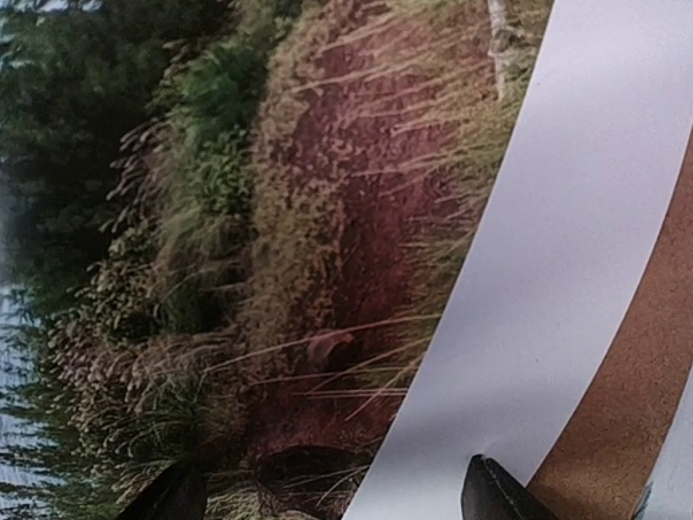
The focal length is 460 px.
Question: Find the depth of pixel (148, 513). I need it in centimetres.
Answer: From where the picture was taken, pixel (148, 513) is about 7.0 cm away.

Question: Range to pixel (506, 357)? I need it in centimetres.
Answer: From the viewpoint of this photo, pixel (506, 357) is 9.2 cm away.

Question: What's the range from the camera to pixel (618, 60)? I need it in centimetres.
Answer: In this image, the depth of pixel (618, 60) is roughly 8.0 cm.

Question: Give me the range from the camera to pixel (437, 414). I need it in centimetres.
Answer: The distance between the lens and pixel (437, 414) is 9.7 cm.

